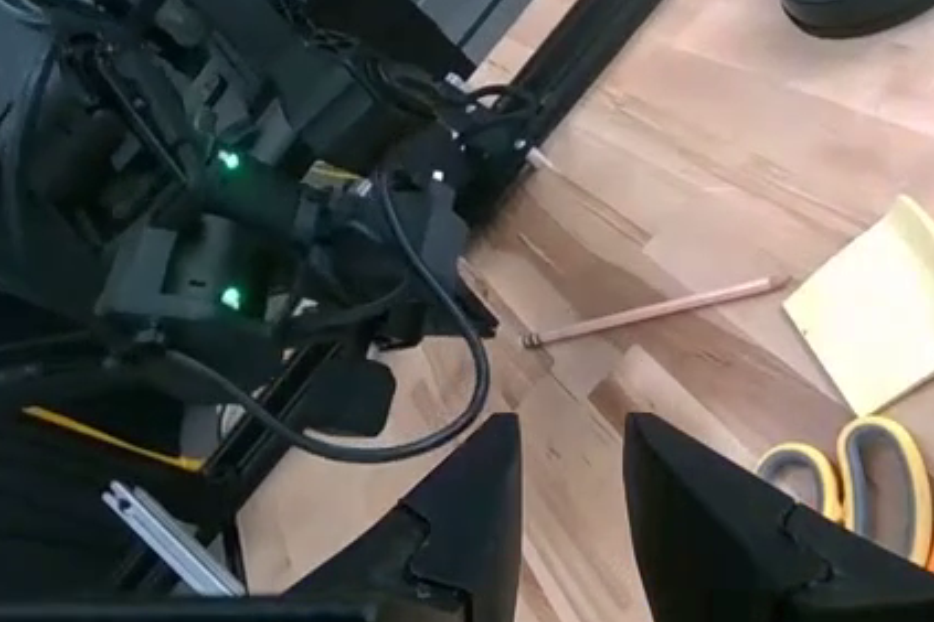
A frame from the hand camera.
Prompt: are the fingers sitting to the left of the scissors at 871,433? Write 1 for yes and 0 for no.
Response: 1

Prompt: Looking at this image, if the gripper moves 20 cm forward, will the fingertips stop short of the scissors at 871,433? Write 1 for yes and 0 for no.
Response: 0

